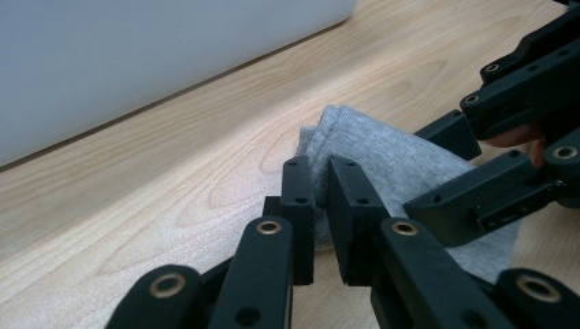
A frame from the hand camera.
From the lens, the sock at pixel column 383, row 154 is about 9.7 centimeters away.
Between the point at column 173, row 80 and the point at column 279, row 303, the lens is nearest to the point at column 279, row 303.
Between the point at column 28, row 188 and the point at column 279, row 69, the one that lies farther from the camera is the point at column 279, row 69.
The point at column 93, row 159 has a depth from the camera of 13.8 centimeters.
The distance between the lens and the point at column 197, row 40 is 15.4 centimeters.
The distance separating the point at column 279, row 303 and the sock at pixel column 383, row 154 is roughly 6.3 centimeters.
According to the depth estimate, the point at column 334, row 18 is 22.7 centimeters from the camera.
